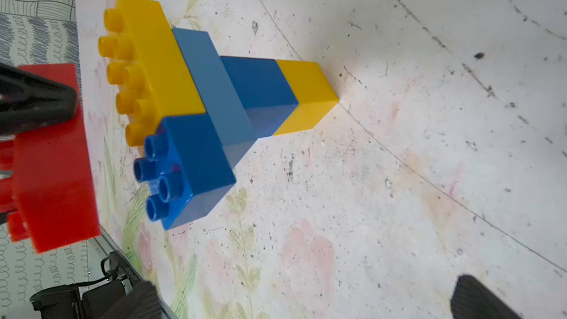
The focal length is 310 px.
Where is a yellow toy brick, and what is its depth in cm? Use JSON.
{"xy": [148, 72], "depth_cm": 12.6}
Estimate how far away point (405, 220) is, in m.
0.178
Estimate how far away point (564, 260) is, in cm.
13.0
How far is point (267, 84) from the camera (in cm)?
16.8
